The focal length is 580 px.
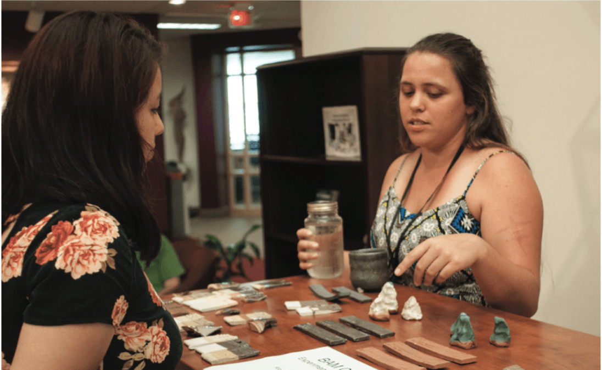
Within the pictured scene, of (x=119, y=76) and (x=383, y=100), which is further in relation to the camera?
(x=383, y=100)

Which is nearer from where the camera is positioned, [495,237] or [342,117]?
[495,237]

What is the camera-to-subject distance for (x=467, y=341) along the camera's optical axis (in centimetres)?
103

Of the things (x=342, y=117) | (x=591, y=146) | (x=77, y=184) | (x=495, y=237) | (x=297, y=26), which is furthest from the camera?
(x=297, y=26)

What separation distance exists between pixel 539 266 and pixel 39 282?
3.95ft

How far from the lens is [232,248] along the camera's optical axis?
4922 mm

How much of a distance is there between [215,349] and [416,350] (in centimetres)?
37

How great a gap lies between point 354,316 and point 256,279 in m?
5.20

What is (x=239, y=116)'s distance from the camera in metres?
10.5

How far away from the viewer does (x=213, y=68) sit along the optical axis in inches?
405

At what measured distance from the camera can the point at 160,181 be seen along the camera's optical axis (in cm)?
744

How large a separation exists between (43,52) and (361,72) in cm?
162

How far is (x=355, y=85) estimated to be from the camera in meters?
2.87

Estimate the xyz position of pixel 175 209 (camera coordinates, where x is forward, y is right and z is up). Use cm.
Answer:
(841, -183, -36)

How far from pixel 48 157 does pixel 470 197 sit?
1078 millimetres

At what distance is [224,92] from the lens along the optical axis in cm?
1043

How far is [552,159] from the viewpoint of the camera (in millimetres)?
2246

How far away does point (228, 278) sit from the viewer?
4734 mm

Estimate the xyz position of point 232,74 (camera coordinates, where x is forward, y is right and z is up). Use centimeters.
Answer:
(1039, -123, 199)

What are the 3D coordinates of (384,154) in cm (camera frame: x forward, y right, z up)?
(237, 34, 13)

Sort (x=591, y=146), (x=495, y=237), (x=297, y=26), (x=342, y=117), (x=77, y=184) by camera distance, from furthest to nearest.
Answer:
(x=297, y=26) > (x=342, y=117) > (x=591, y=146) > (x=495, y=237) > (x=77, y=184)

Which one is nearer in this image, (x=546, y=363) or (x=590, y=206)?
(x=546, y=363)

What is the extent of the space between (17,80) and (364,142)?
161 cm
